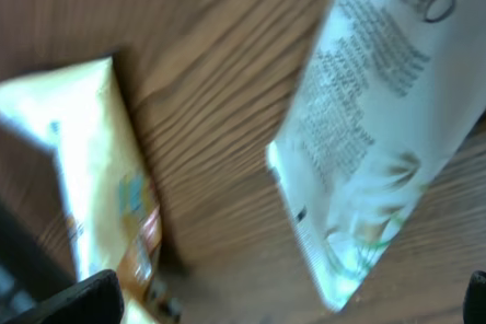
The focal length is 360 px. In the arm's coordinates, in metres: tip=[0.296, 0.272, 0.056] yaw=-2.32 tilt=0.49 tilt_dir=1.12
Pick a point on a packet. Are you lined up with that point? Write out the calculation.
Packet: at (59, 106)
Spot straight below the gripper: (368, 162)
Gap right in the image ≈ -0.152 m
Gap up in the image ≈ 0.008 m
Image right, in the arm's axes = (cos(yaw), sin(yaw)) = (cos(-2.32), sin(-2.32)) = (-0.681, -0.732)
Image up, in the arm's axes = (-sin(yaw), cos(yaw)) = (0.732, -0.681)
Move = gap right · image right + gap up · image up = -0.152 · (-0.681, -0.732) + 0.008 · (0.732, -0.681) = (0.109, 0.106) m
Goal = tip + move = (0.296, 0.272) + (0.109, 0.106) = (0.405, 0.378) m
Length of the move = √(0.109² + 0.106²) = 0.152 m
Lined up (within 0.02 m)? 0.152 ≥ 0.02, so no
